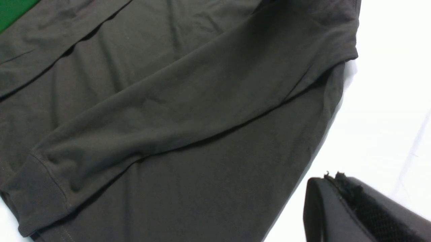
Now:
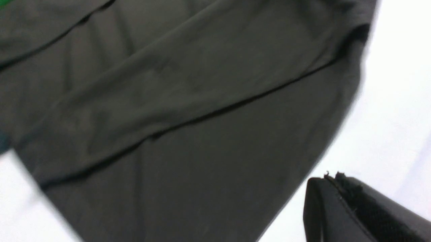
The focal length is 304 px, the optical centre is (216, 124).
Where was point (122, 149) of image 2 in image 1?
[110, 183]
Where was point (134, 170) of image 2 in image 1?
[122, 205]
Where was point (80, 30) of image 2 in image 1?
[65, 64]
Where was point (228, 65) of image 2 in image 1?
[212, 93]
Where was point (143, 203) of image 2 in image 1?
[132, 238]
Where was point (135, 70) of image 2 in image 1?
[120, 102]
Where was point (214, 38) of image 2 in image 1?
[197, 67]
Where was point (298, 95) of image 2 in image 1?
[281, 121]
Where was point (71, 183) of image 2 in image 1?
[59, 221]
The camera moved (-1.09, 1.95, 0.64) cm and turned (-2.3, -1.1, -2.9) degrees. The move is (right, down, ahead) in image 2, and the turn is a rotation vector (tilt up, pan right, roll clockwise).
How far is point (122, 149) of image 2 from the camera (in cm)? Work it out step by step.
Same point in image 1: (110, 183)
Lens distortion: small
Without the rotation = (110, 183) rotated by (2.3, 1.1, 2.9) degrees = (115, 165)
Parallax in y = 165 - 149 = 16 px
Pixels from centre = 165 - 124 = 41 px
Depth = (focal length * move down - pixels from centre * move ahead) / parallax = (304 * 1.95 - 41 * 0.64) / 16 = (592.8 - 26.24) / 16 = 566.56 / 16 = 35.4 cm
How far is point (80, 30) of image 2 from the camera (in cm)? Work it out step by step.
Same point in image 1: (65, 64)
Lens distortion: small
Without the rotation = (65, 64) rotated by (2.3, 1.1, 2.9) degrees = (74, 44)
Parallax in y = 44 - 30 = 14 px
Pixels from centre = 44 - 124 = -80 px
Depth = (focal length * move down - pixels from centre * move ahead) / parallax = (304 * 1.95 - (-80) * 0.64) / 14 = (592.8 - (-51.2)) / 14 = 644 / 14 = 46.0 cm
